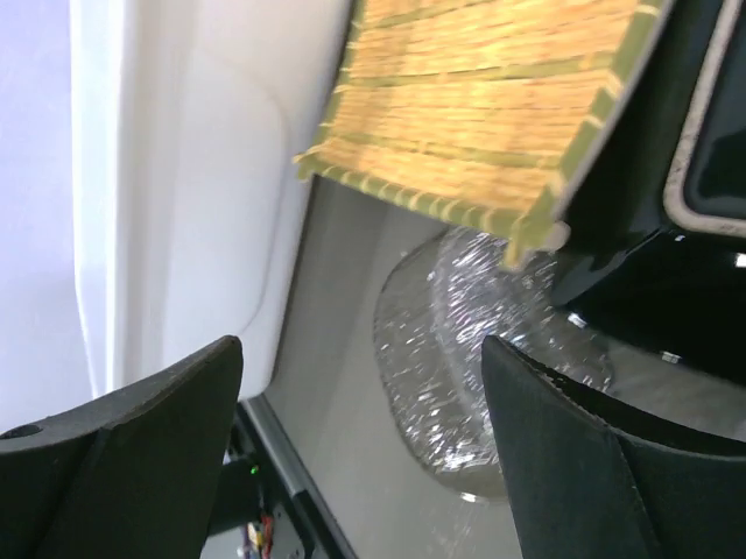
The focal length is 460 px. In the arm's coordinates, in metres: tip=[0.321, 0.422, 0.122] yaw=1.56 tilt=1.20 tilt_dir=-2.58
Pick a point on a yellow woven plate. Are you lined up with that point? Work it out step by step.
Yellow woven plate: pixel (472, 111)
Going straight down, the gripper lands at: (534, 332)
Offset right in the image ≈ -0.008 m
Offset up in the image ≈ 0.096 m
Image right, in the arm's axes = (cos(yaw), sin(yaw)) = (cos(1.56), sin(1.56)) = (0.011, 1.000)
Image up, in the arm's axes = (-sin(yaw), cos(yaw)) = (-1.000, 0.011)
Move = offset right × image right + offset up × image up = -0.008 × (0.011, 1.000) + 0.096 × (-1.000, 0.011) = (-0.096, -0.007) m
New position = tip + move = (0.321, 0.422) + (-0.096, -0.007) = (0.225, 0.415) m
Distance to move = √((-0.096)² + (-0.007)²) = 0.096 m
Lined up (within 0.02 m)? 0.096 ≥ 0.02, so no
